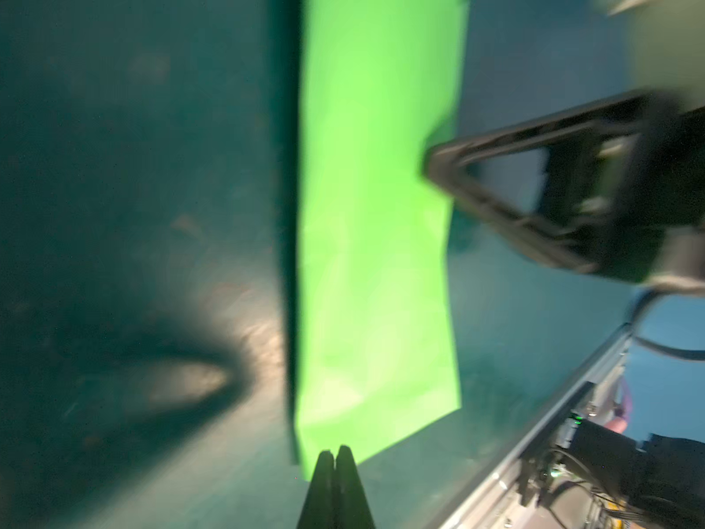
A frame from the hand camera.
Q1. How far do you reckon the spot at (331, 185) is from the spot at (183, 495) (inches)?
A1. 4.7

Q2. depth of the spot at (630, 245)
[inches]
A2. 4.7

Q3. So how far away from us is the spot at (85, 237) in this picture (inches)?
A3. 2.9

Q4. Looking at this photo, would you say the spot at (391, 477) is nearer to the camera than the spot at (183, 495)?
A4. no

Q5. For this image, determine the depth of the spot at (269, 20). [inches]
A5. 3.8

Q6. Find the distance between the spot at (85, 237) and the spot at (630, 245). [inches]
A6. 7.2

Q7. I'm checking: the spot at (261, 88) further than 1.8 in from the camera?
A7. yes

Q8. What distance separates the spot at (331, 185) from the camera (inches)?
A8. 4.5

